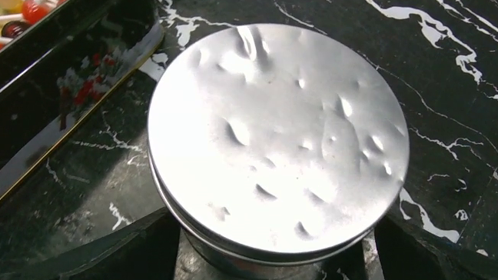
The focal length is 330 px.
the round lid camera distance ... 9.8 cm
